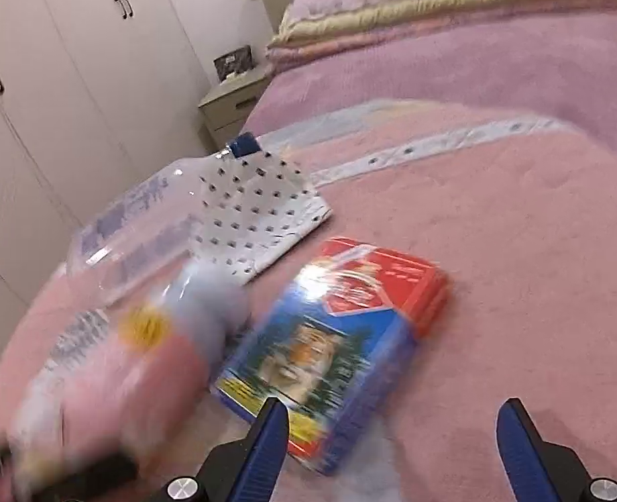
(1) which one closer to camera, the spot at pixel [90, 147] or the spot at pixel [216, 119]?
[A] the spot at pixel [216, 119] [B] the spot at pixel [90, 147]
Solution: [B]
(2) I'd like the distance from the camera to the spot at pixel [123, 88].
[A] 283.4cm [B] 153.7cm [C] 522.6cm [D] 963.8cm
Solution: [B]
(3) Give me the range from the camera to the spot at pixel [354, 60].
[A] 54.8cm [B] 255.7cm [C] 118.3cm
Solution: [C]
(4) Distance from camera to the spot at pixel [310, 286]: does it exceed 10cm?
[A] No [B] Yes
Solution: [B]
